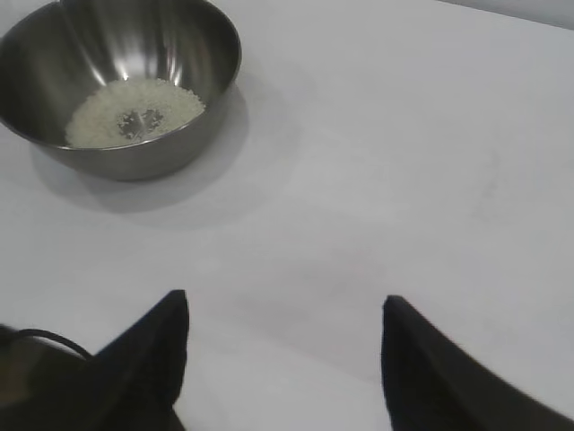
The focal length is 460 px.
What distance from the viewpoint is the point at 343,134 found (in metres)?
0.40

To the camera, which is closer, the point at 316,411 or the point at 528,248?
the point at 316,411

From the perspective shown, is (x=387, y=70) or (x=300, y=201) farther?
(x=387, y=70)

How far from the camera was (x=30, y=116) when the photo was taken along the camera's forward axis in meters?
0.35

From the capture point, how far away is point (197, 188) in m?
0.36

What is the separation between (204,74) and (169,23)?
0.05m

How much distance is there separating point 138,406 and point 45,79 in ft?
1.20

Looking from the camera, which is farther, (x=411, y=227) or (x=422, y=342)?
(x=411, y=227)

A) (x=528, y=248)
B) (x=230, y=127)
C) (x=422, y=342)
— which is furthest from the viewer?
(x=230, y=127)

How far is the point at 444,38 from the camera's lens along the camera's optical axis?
0.48m

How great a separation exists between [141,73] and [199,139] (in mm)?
129

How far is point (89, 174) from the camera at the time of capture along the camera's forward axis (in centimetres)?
34.2

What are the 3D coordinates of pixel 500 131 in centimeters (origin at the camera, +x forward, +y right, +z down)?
(40.6, 18.5, -6.5)

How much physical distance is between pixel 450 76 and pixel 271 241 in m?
0.25

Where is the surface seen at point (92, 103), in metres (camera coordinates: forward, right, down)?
(0.405, -0.172, -0.089)

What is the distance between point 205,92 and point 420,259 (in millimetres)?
231

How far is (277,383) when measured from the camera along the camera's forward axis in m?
0.28

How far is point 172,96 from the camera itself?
41.5cm

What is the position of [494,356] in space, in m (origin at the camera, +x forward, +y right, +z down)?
(0.296, 0.130, 0.096)

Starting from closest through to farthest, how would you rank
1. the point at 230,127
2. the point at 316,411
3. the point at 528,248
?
1. the point at 316,411
2. the point at 528,248
3. the point at 230,127

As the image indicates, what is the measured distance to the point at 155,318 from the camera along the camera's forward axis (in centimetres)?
10.3

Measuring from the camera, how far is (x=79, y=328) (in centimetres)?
29.9

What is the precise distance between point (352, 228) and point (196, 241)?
0.381 feet
